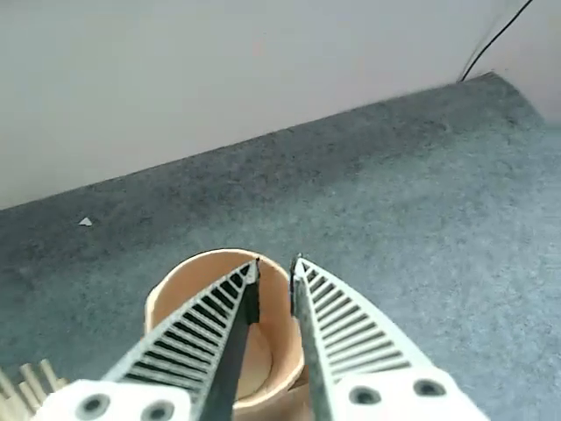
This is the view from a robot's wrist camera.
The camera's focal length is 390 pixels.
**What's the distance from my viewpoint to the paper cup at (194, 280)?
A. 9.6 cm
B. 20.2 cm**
B.

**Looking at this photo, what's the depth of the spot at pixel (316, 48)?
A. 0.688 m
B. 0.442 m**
B.

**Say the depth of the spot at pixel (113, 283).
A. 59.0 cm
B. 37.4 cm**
B.

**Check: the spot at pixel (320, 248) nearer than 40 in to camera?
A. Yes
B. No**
A.

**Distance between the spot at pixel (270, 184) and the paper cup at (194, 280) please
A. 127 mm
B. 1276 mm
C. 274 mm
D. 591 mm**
C.

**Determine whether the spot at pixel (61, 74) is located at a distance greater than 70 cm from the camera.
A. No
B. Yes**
A.

